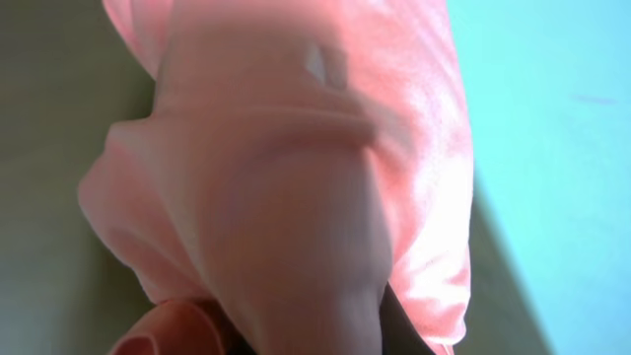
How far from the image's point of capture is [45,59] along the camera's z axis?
178 millimetres

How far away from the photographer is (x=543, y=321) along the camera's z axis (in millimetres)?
546

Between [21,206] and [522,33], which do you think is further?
[522,33]

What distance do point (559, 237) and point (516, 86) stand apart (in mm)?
231

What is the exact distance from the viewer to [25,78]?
0.170 meters

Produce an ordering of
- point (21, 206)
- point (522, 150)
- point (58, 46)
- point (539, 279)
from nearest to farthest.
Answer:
1. point (21, 206)
2. point (58, 46)
3. point (522, 150)
4. point (539, 279)

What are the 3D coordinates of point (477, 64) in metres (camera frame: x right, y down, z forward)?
(0.212, -0.150, 0.422)

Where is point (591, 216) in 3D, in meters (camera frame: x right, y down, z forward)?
(0.367, 0.052, 0.424)

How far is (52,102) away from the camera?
0.579ft

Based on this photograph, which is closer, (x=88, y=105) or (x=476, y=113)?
(x=88, y=105)

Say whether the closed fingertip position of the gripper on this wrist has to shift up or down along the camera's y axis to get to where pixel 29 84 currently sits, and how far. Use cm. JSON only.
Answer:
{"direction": "up", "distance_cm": 8.4}

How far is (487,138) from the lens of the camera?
45.9 cm

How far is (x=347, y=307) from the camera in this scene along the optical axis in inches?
2.59

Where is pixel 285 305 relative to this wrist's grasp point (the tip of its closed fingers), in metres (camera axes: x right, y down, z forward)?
(-0.006, -0.008, -0.030)

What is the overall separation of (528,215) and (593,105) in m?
0.175

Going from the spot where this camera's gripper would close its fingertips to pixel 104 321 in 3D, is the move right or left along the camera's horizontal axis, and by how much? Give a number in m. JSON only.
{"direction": "left", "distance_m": 0.115}

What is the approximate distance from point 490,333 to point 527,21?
0.423m

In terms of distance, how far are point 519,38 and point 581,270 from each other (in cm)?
34.2

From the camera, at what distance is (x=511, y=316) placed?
52.7 centimetres

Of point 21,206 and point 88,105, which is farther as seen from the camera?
point 88,105

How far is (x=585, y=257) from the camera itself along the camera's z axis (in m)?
0.449

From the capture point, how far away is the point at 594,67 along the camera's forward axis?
0.357m

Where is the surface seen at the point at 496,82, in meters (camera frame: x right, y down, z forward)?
(0.236, -0.126, 0.419)

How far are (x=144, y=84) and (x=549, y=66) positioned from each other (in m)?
0.433

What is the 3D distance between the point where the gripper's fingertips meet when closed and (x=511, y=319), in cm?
57.3

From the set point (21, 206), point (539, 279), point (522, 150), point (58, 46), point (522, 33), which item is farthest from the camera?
point (539, 279)

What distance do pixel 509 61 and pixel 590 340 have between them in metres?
0.464
